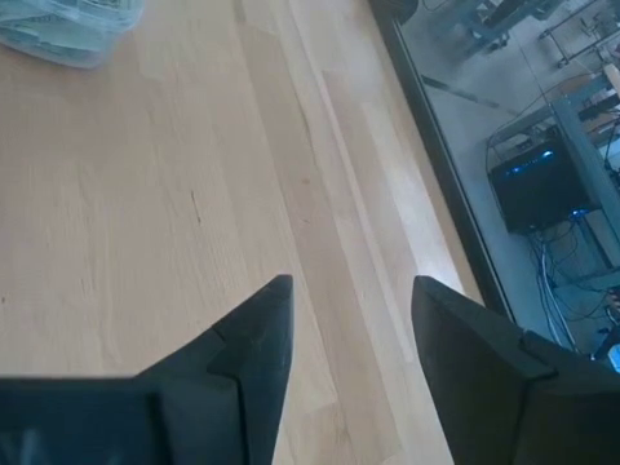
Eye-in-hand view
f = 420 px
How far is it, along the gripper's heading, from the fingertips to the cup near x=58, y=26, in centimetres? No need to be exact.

14

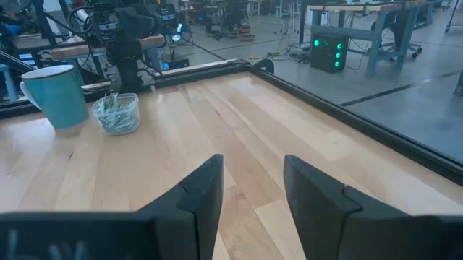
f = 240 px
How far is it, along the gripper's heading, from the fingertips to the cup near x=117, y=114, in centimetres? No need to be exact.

33

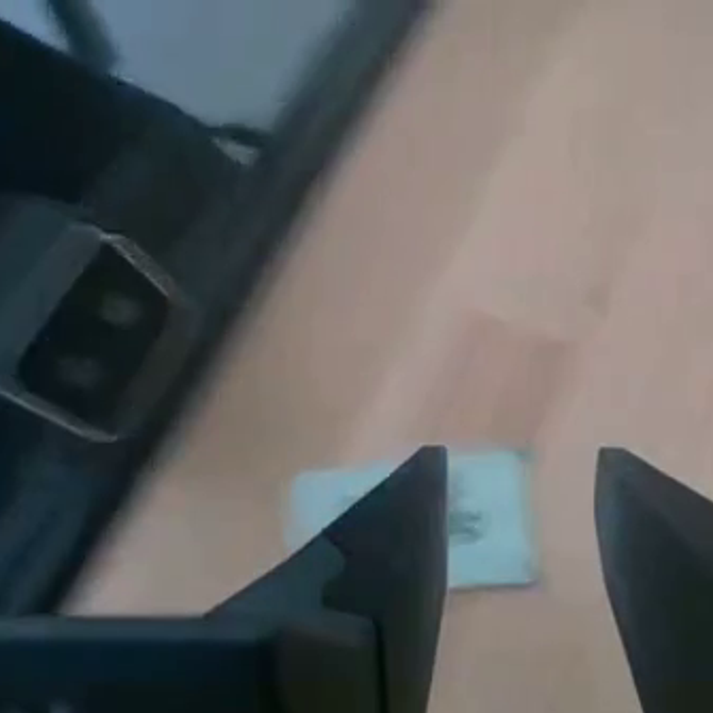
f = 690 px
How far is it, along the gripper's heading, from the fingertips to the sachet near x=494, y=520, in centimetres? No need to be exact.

5

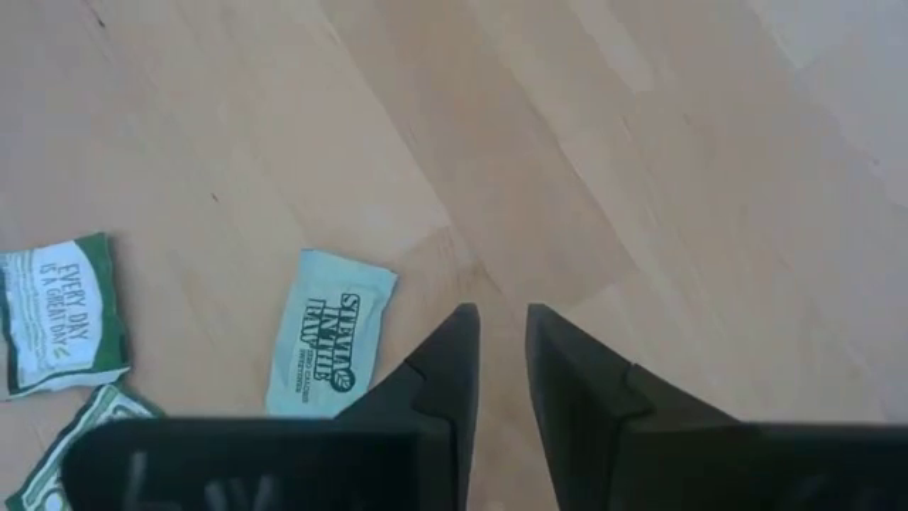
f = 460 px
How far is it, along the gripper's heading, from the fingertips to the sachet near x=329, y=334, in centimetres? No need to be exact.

4

